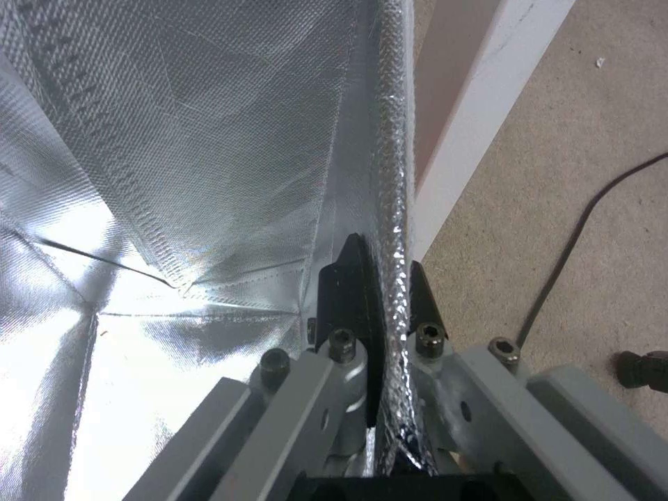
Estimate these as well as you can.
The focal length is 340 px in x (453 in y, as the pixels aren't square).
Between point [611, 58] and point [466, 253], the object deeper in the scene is point [611, 58].
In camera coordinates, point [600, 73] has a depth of 21.4 inches.
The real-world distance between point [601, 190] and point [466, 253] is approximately 9.0 inches.
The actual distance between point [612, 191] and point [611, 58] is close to 9.3 inches.
